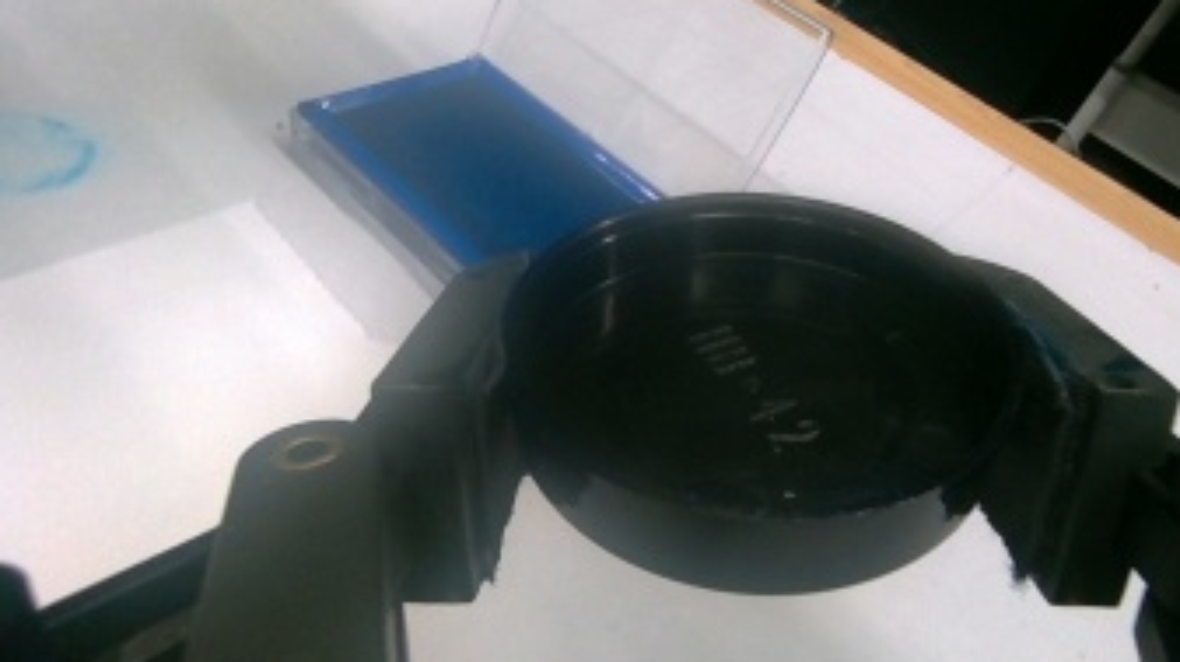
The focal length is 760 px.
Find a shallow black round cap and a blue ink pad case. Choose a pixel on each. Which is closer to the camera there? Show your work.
Shallow black round cap: pixel (761, 352), depth: about 11.0 cm
Blue ink pad case: pixel (456, 159), depth: about 27.8 cm
Comparison: 11.0 < 27.8
Answer: shallow black round cap
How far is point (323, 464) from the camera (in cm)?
6.7
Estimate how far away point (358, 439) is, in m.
0.069
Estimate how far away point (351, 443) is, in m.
0.069
